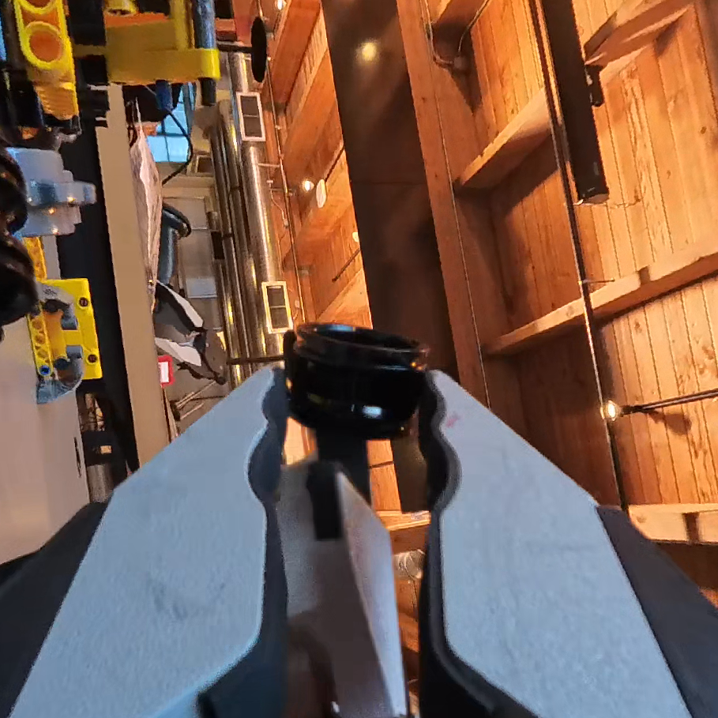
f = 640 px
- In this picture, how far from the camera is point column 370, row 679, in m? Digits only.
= 0.135
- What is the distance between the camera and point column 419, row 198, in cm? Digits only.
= 488.0
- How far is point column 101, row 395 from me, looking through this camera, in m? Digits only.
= 0.657
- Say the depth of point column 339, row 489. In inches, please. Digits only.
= 4.9
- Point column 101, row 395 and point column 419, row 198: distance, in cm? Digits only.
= 444.1
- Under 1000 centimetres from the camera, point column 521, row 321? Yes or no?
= yes
